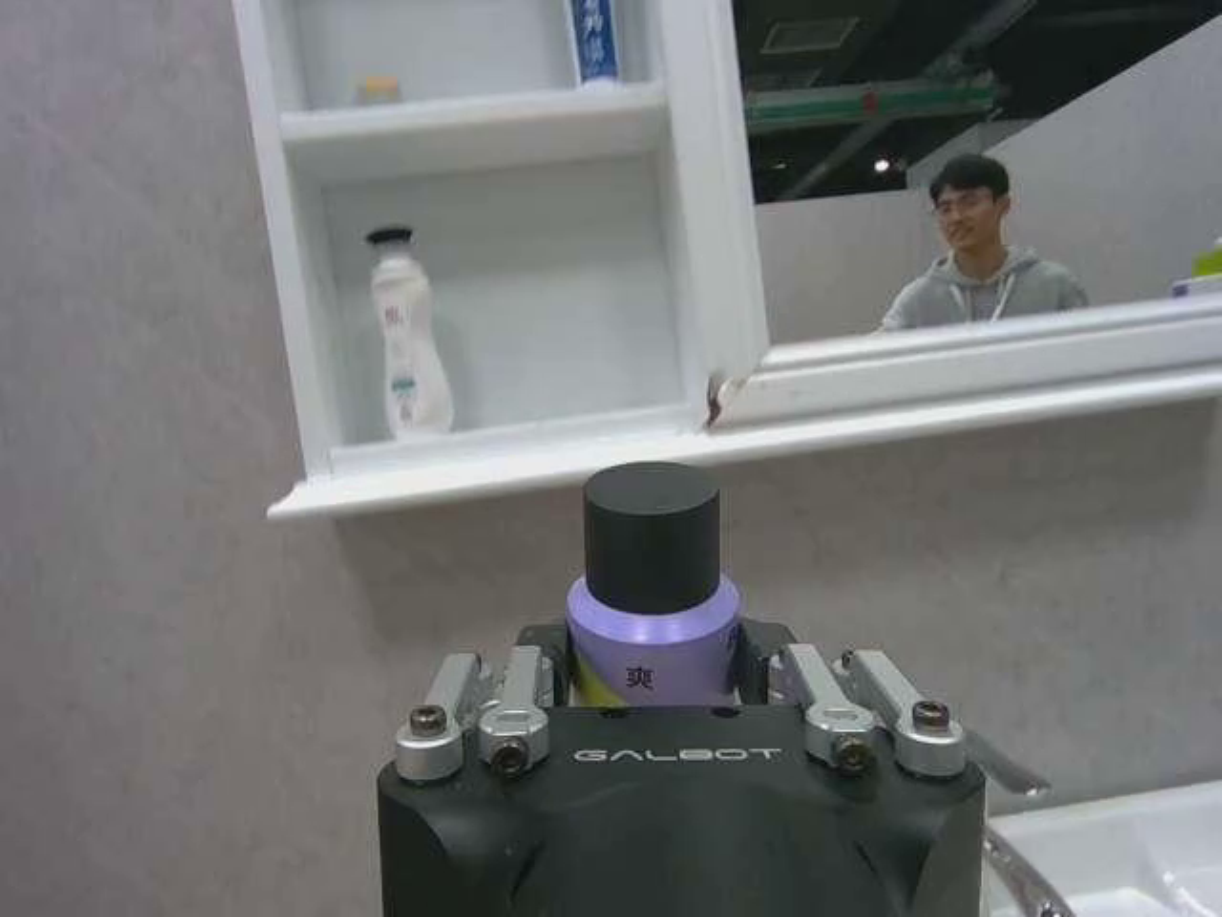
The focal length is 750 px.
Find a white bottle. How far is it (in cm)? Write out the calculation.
Pixel: (417, 396)
Edge pixels: (393, 228), (423, 434)
Apparent span = sqrt((423 - 393)**2 + (434 - 228)**2) = 208 px
Real span ~ 12.9 cm
Distance = focal length * real span / apparent span = 750 * 12.9 / 208 = 46.5 cm
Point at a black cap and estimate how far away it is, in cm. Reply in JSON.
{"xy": [396, 237], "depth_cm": 46.3}
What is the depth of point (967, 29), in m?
0.518
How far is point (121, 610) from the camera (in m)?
0.521
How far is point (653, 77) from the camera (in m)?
0.473
